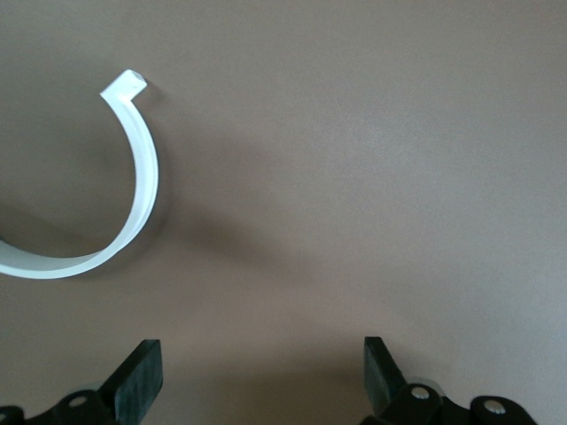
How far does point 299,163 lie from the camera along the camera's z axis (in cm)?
26.5

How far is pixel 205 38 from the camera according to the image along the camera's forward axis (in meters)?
0.242

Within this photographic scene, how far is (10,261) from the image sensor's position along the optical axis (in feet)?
0.827

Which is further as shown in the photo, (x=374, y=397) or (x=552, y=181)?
(x=552, y=181)

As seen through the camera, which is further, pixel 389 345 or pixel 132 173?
pixel 389 345

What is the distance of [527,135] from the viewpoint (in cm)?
27.0

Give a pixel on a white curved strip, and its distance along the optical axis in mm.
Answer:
(136,204), 249 mm

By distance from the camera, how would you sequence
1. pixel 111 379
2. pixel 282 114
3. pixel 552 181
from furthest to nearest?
pixel 552 181
pixel 282 114
pixel 111 379

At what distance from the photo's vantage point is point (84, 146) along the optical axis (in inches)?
9.97

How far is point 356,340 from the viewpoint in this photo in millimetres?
302

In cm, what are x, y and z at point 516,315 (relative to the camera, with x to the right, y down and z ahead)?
(20.6, 8.9, 30.4)

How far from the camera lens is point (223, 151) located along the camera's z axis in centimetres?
26.0

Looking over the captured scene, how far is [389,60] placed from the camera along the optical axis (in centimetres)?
25.2

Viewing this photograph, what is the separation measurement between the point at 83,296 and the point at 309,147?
0.219 meters

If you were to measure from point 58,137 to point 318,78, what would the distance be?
0.644ft

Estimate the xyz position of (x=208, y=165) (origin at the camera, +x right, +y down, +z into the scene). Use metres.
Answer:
(-0.059, -0.039, 0.261)

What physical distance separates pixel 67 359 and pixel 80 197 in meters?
0.144

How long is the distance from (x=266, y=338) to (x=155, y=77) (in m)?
0.226
